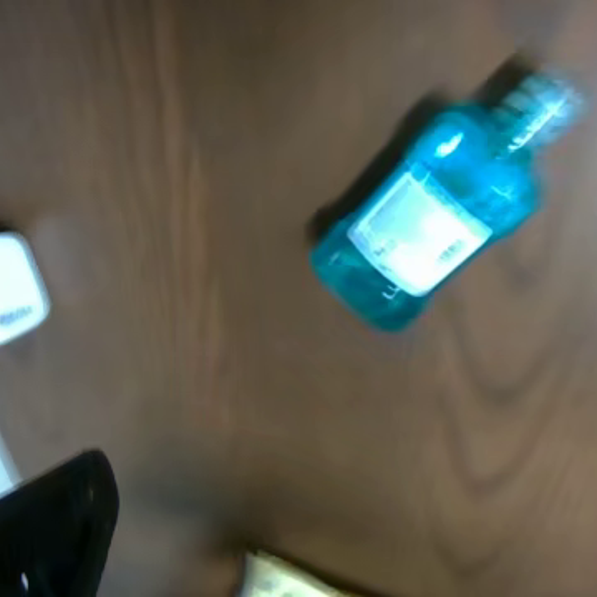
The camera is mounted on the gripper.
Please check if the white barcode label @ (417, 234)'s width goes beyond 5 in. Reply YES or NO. NO.
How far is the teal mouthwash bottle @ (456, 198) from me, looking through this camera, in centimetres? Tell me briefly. The teal mouthwash bottle @ (456, 198) appears at a camera distance of 29.5 cm.
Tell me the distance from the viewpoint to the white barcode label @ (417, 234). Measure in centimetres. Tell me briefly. From the viewpoint of this photo, the white barcode label @ (417, 234) is 30.8 cm away.
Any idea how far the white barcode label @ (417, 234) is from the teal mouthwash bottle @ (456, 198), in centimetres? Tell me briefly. Straight-line distance, the white barcode label @ (417, 234) to the teal mouthwash bottle @ (456, 198): 3.1 cm.
